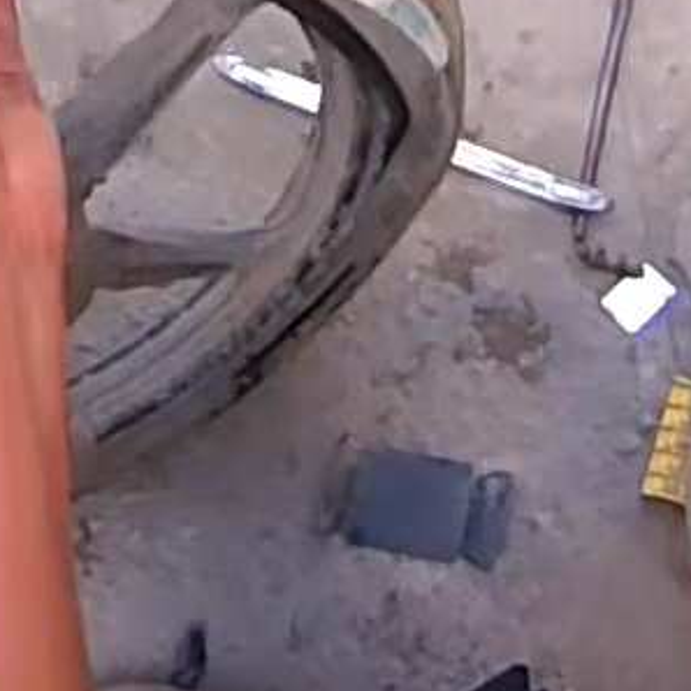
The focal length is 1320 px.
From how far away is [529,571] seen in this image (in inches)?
34.59

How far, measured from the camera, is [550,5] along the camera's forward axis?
92.2cm

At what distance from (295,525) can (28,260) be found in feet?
1.528

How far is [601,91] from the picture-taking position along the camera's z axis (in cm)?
92.2

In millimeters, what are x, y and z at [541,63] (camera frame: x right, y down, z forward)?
(135, -191, 922)

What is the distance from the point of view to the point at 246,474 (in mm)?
895

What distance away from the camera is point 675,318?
886 mm

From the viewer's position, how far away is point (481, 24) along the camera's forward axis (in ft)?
3.048

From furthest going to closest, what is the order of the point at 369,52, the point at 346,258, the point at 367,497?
the point at 367,497 → the point at 346,258 → the point at 369,52

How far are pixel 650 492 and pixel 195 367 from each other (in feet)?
1.024

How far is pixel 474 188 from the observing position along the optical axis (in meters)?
0.918

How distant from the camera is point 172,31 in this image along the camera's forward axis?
23.48 inches

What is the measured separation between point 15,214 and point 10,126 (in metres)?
0.032

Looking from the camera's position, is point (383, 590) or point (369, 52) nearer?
point (369, 52)

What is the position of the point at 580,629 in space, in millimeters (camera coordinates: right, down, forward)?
(161, 193, 876)

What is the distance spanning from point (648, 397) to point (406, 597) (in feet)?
0.697

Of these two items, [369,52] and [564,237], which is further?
[564,237]

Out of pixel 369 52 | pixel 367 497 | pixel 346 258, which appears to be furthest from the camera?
pixel 367 497

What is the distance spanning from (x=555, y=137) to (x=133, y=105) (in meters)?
0.393

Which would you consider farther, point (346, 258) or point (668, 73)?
point (668, 73)

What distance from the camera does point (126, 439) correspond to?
33.74 inches

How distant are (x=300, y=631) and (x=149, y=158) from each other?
34.1 cm

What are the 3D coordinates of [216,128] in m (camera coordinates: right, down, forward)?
(-0.088, -0.148, 0.949)
